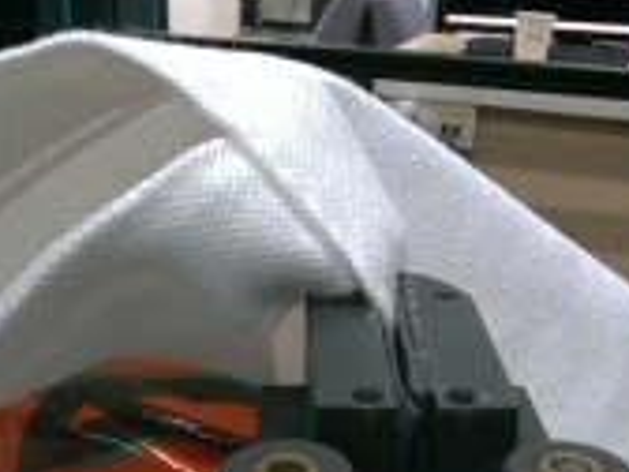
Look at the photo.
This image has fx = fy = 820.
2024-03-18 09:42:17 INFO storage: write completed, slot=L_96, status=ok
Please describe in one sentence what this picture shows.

A dark gripper is pinching a piece of white textured fabric, with an office-like area visible in the background.

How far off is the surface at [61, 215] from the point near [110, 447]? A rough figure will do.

about 7 cm

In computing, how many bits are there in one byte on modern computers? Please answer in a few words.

Eight bits.

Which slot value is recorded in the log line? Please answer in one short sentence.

The recorded slot value is L_96.

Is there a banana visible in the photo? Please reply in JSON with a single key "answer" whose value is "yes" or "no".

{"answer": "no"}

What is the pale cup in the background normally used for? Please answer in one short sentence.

It is normally used for holding a drink.

